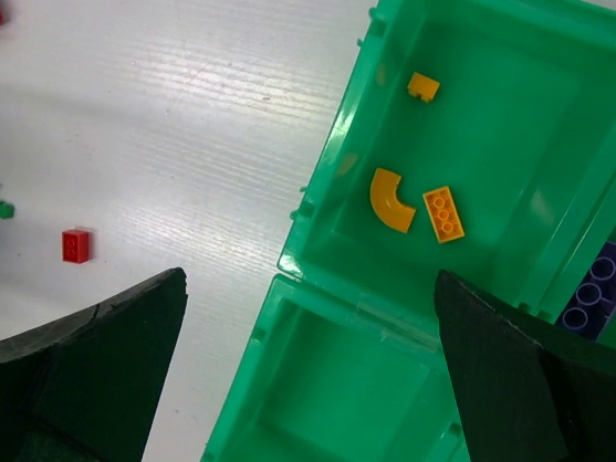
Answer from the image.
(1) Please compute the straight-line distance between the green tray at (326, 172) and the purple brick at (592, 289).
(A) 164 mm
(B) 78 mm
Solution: A
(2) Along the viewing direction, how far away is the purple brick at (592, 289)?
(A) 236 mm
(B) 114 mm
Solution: A
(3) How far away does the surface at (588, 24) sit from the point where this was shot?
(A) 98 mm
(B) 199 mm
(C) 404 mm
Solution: B
